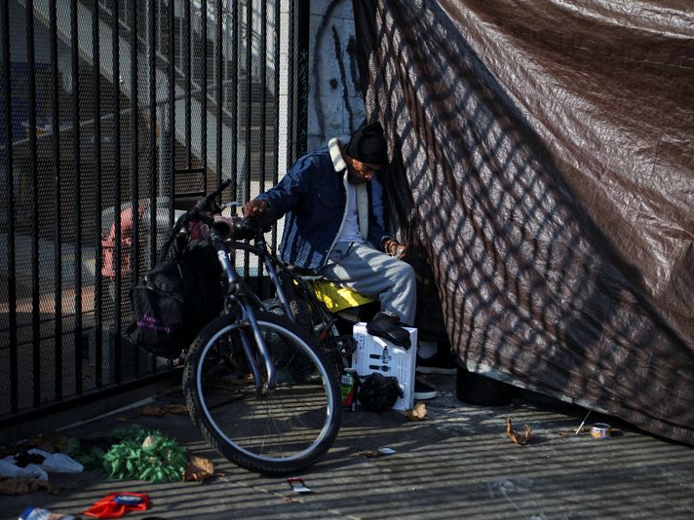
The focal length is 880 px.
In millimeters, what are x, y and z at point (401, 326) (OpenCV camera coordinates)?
(339, 419, 5518)

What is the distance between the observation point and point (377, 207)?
20.1 ft

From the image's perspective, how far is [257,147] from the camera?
677cm

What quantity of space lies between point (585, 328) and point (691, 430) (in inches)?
32.5

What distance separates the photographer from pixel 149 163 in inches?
207

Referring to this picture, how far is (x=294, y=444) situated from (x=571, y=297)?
6.13 ft

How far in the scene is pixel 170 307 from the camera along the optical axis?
15.0 feet

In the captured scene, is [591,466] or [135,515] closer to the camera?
[135,515]

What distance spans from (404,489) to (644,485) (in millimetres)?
1287

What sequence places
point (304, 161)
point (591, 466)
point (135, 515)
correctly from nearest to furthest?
point (135, 515) → point (591, 466) → point (304, 161)

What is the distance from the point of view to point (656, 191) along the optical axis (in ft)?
16.5

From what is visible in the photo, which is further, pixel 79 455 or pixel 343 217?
pixel 343 217

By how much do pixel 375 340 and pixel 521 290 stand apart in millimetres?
953

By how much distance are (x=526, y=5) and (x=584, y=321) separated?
195 centimetres

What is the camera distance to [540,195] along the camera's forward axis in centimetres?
534

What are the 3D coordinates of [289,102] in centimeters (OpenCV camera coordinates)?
(-42, -117, 652)

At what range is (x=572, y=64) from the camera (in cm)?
522

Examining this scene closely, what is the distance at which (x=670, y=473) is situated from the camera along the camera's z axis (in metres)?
4.77

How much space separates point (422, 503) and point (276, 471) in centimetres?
73

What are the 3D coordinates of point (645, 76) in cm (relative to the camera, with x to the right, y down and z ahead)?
(169, -104, 500)

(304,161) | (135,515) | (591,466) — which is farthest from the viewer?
(304,161)

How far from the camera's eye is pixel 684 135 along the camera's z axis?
4932mm

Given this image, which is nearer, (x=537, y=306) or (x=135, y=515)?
(x=135, y=515)
